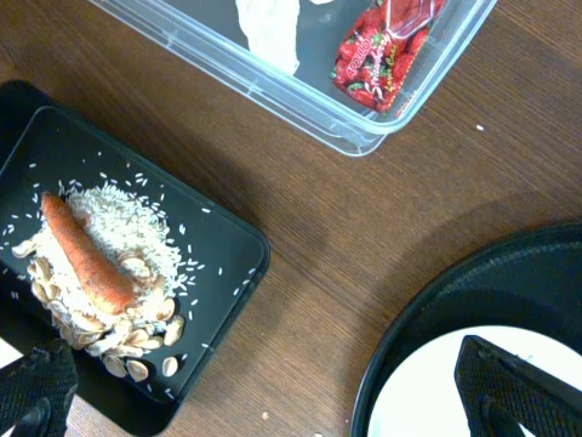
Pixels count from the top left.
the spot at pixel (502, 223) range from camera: 0.328 m
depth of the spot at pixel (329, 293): 0.333 m
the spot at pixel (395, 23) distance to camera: 0.315 m
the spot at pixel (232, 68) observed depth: 0.334 m
